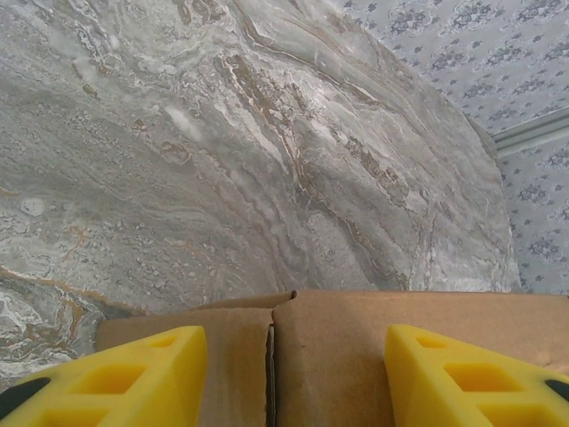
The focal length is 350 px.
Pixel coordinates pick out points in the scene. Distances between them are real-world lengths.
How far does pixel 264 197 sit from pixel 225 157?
4.6cm

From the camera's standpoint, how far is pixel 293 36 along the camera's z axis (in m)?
0.372

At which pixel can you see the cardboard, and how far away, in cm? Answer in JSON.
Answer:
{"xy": [356, 356], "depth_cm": 9.8}

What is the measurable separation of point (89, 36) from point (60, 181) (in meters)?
0.104

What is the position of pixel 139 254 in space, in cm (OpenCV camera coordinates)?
(-9.4, 2.6, 21.9)

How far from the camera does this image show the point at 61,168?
20.2cm

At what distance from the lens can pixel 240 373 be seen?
10.2 centimetres

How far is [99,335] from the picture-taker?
19.2cm

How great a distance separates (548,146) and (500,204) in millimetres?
188

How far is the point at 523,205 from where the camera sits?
729 millimetres

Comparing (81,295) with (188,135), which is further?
(188,135)

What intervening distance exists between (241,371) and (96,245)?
0.146m

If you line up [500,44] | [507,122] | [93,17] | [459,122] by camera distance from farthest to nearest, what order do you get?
1. [507,122]
2. [459,122]
3. [500,44]
4. [93,17]

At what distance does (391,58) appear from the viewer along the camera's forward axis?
20.20 inches

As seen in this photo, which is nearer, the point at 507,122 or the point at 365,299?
the point at 365,299

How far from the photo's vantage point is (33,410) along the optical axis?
0.181 ft

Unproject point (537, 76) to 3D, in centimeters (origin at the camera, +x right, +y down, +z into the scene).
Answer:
(43.1, -23.9, 59.8)

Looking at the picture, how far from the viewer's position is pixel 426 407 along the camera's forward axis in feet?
0.213
